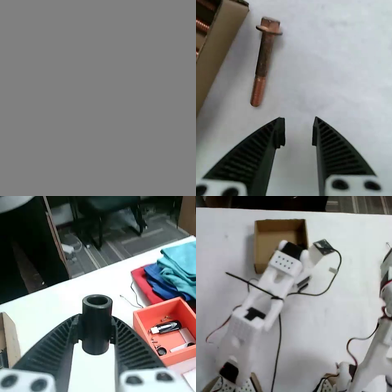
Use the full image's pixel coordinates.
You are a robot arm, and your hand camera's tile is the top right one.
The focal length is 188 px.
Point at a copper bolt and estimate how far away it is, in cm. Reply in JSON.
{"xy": [264, 60], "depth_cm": 16.6}
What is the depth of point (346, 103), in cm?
18.3
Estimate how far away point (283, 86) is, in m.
0.184
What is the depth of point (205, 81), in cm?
16.5
